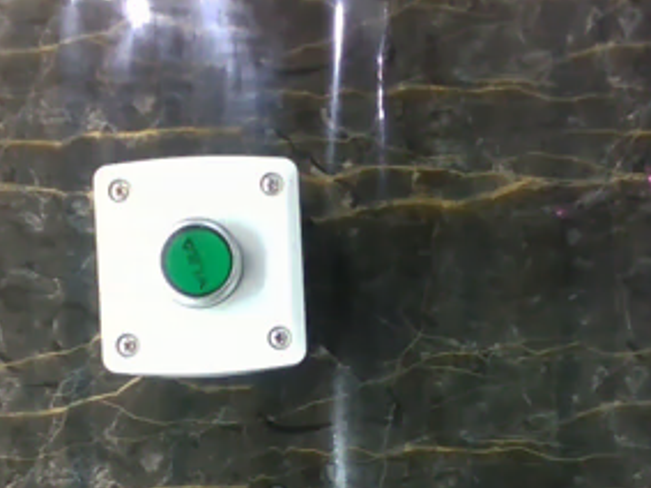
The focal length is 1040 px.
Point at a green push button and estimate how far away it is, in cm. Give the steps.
Position in the image: (198, 261)
Opposite edges: (176, 233), (227, 292)
Size in pixels = sqrt((227 - 176)^2 + (292 - 233)^2) = 78 px
Real size ≈ 2.5 cm
Depth = focal length * real size / size in pixels = 1040 * 2.5 / 78 = 33.3 cm
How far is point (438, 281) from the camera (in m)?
0.422
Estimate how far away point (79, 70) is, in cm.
42.1
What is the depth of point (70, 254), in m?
0.420
